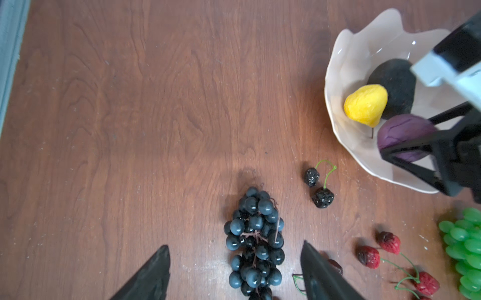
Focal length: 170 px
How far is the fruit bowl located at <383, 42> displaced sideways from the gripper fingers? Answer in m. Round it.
Right: 0.26 m.

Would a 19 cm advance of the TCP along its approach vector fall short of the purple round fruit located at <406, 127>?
No.

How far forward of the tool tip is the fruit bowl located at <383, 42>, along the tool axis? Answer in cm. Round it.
28 cm.

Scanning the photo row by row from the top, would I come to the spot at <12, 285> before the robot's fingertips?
No.

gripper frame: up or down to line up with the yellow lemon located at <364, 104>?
Up.

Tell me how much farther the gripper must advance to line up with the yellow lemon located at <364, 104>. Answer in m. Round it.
0.19 m.

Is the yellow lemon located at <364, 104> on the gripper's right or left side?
Right.

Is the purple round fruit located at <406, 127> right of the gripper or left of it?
Right.

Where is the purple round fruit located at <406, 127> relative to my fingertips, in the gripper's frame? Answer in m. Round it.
Right: 0.22 m, up: 0.02 m, forward: 0.14 m.

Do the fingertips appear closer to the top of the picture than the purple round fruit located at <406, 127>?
No.

